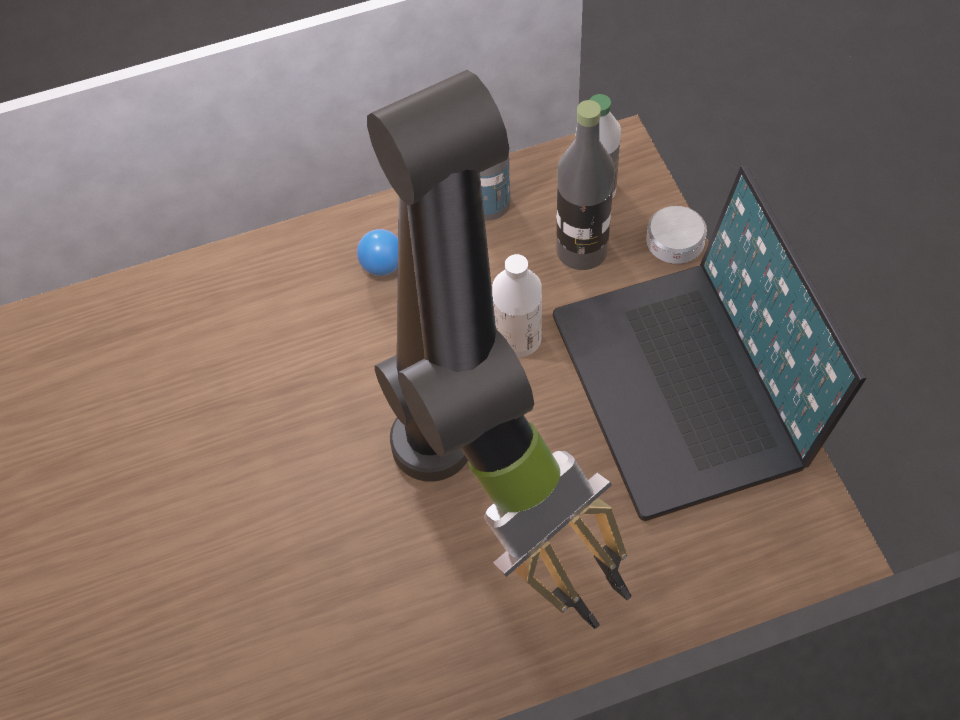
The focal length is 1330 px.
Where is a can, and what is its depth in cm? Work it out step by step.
Location: (676, 234)
Edges: (647, 235), (706, 235)
Span in pixels = 706 - 647 = 59 px
True span ~ 8.4 cm
Depth = focal length * true span / span in pixels = 1330 * 8.4 / 59 = 189.4 cm
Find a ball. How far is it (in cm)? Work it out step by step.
Location: (378, 252)
Edges: (377, 229), (377, 275)
Span in pixels = 275 - 229 = 46 px
True span ~ 6.5 cm
Depth = focal length * true span / span in pixels = 1330 * 6.5 / 46 = 187.9 cm
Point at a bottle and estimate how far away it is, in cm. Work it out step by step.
Location: (584, 194)
Edges: (557, 183), (612, 186)
Span in pixels = sqrt((612 - 557)**2 + (186 - 183)**2) = 55 px
True span ~ 7.4 cm
Depth = focal length * true span / span in pixels = 1330 * 7.4 / 55 = 178.9 cm
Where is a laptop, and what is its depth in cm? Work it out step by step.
Location: (714, 366)
Edges: (596, 416), (817, 292)
Span in pixels = sqrt((817 - 596)**2 + (416 - 292)**2) = 253 px
True span ~ 34.1 cm
Depth = focal length * true span / span in pixels = 1330 * 34.1 / 253 = 179.3 cm
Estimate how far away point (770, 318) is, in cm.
174.3
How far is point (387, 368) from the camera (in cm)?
159.8
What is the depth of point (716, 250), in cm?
185.1
